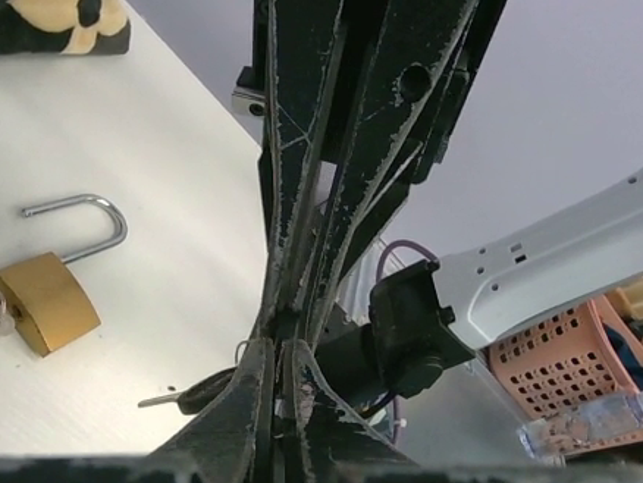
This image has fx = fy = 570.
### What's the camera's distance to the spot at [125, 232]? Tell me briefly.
Estimated at 43 cm.

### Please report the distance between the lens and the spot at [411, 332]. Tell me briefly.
About 44 cm from the camera.

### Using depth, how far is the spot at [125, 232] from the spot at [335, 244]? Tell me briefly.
Estimated: 31 cm.

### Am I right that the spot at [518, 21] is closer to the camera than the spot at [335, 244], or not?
No.

